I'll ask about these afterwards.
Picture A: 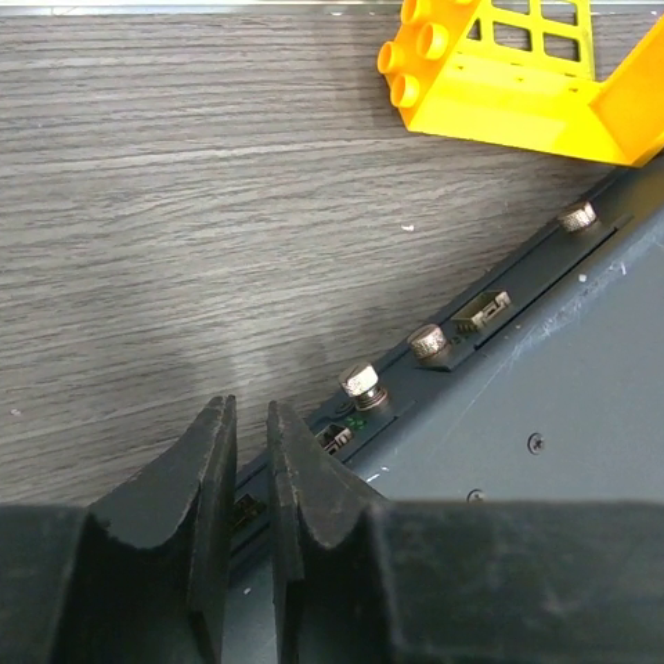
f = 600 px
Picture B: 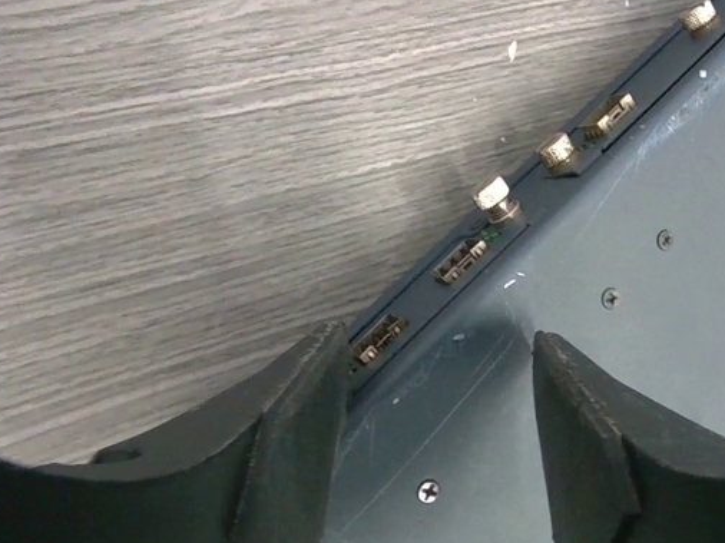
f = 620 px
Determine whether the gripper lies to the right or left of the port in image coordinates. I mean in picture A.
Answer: left
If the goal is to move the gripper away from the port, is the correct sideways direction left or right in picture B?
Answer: left
